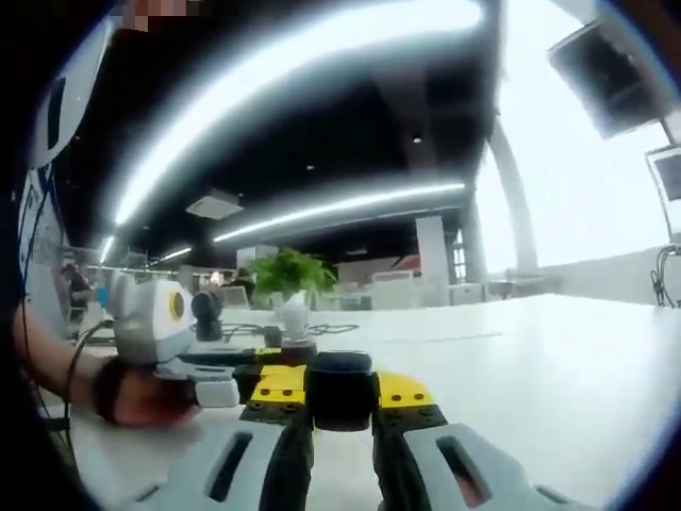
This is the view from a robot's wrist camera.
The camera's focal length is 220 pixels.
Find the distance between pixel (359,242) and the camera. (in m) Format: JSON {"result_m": 5.10}
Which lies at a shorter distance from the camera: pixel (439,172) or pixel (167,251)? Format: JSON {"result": "pixel (439,172)"}
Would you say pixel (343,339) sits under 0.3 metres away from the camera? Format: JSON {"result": false}
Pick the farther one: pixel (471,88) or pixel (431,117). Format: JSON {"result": "pixel (431,117)"}
